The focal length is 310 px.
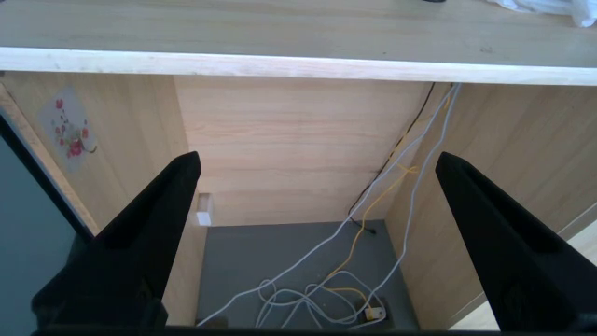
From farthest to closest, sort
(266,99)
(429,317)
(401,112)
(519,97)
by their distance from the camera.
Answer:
1. (429,317)
2. (401,112)
3. (266,99)
4. (519,97)

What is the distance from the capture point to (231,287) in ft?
3.58

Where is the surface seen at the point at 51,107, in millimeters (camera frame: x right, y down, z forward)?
(-271, -78, 335)

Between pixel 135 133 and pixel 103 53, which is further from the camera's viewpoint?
pixel 135 133

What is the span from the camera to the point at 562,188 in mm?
589

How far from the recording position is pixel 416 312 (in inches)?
43.04

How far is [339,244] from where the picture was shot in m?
1.22

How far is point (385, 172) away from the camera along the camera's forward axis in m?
1.10

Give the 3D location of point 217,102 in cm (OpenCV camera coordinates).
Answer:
(-22.1, -20.2, 82.2)

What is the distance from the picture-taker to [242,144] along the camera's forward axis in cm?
93.5

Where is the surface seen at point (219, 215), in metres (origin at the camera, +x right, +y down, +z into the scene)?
(-0.306, 0.137, 1.168)

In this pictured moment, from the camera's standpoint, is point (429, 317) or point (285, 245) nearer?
point (429, 317)

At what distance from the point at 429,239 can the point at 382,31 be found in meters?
0.83

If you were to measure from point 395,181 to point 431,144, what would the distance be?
0.22m

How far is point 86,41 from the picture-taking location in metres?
0.26

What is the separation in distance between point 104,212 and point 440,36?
49.2 cm

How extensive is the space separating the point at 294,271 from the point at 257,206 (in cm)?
26.9

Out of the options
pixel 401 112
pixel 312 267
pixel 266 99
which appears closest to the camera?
pixel 266 99

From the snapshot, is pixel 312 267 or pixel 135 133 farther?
pixel 312 267

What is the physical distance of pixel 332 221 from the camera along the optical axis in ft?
4.21

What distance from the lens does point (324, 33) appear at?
30.4 cm

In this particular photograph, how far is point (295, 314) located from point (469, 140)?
29.96 inches

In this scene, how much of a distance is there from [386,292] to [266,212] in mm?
525
